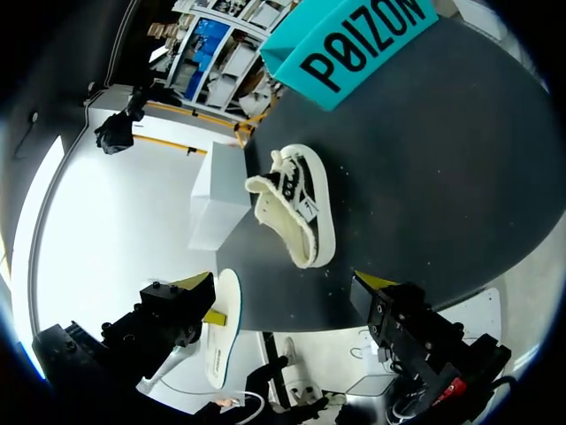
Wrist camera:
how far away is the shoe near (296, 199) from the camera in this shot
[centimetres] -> Roughly 30.7cm.
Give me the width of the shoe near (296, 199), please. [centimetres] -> Somewhere near 13.9cm.
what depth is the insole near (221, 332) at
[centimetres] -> That's 25.8cm.
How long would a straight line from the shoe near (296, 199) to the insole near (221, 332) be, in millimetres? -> roughly 265mm
